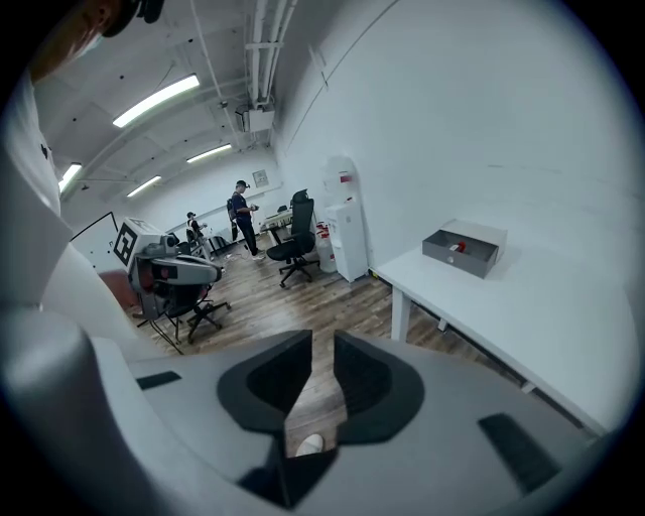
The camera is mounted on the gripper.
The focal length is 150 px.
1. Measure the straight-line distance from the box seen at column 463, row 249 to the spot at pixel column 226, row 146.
They're about 14.0 feet apart.
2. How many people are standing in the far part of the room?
There are two people standing in the far part of the room.
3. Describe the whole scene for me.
This is a wide fisheye view of a bright indoor workspace with white walls, a wood-look floor and long ceiling lights. A white table on the right holds an open grey box with something small and red in it, and black office chairs and other equipment stand further back. The gripper's grey body and black jaws fill the bottom of the view.
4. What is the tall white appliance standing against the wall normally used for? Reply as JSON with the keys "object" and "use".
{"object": "water dispenser", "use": "dispensing drinking water"}
